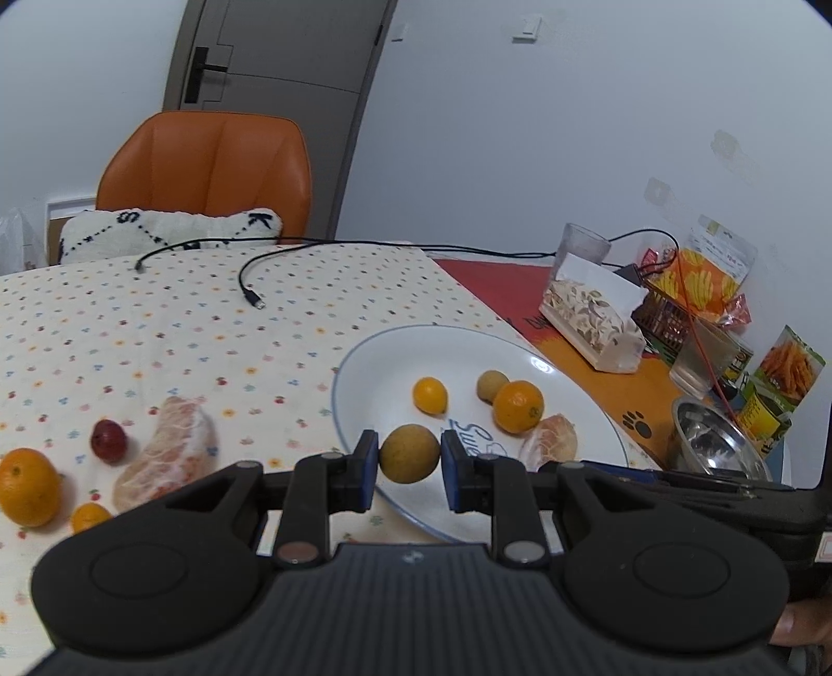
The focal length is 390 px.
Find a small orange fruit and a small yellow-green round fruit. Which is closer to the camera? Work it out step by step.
Small orange fruit: pixel (518, 402), depth: about 26.6 cm
Small yellow-green round fruit: pixel (408, 456), depth: about 13.6 cm
Compare the depths: 13.6 < 26.6
Answer: small yellow-green round fruit
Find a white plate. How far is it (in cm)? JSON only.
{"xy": [377, 376], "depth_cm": 26.8}
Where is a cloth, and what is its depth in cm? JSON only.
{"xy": [93, 235], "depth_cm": 51.4}
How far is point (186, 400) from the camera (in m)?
0.207
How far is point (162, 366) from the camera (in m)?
0.243
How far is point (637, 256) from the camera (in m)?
0.730
